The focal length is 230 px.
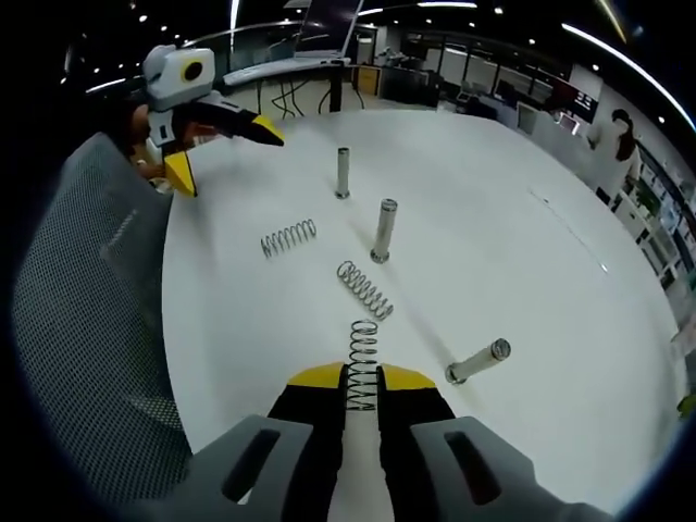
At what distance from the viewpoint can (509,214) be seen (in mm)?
272

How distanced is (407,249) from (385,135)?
31.3cm

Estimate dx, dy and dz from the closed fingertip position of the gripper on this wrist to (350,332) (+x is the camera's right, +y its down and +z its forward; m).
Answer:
(-0.008, -0.014, 0.034)

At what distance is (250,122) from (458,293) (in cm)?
27.7

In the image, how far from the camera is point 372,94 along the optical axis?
4.007 metres

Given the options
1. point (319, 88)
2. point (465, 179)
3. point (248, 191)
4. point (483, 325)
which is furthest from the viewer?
point (319, 88)

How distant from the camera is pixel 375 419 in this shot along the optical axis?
122 millimetres

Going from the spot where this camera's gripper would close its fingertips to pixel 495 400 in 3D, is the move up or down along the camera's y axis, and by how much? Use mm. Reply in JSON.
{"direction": "down", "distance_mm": 39}

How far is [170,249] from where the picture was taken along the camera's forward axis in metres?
0.195

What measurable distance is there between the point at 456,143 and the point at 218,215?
48.7 cm

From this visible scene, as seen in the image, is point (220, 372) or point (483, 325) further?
point (483, 325)

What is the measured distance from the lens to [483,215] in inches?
10.26

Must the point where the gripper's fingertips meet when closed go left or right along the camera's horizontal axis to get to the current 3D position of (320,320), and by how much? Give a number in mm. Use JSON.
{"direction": "left", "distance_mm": 31}

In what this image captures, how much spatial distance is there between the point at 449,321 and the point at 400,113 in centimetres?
61.3

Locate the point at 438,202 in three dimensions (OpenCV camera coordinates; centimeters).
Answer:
(10.2, -7.8, 26.7)

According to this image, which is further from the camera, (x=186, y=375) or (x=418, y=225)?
(x=418, y=225)

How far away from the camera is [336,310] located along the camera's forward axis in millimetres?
169

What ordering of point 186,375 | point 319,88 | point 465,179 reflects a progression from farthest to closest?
point 319,88 → point 465,179 → point 186,375

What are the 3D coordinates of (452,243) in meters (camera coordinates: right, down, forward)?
(0.099, -0.023, 0.223)

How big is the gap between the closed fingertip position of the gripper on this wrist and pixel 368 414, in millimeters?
33

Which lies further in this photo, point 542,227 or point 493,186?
point 493,186

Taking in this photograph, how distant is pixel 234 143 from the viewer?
37.1 centimetres

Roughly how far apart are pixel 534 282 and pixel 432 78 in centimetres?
550.1

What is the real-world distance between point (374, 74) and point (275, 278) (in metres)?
5.358

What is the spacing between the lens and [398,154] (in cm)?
34.6

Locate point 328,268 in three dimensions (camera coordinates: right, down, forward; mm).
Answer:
(-24, 2, 194)

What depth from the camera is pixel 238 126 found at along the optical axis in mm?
202
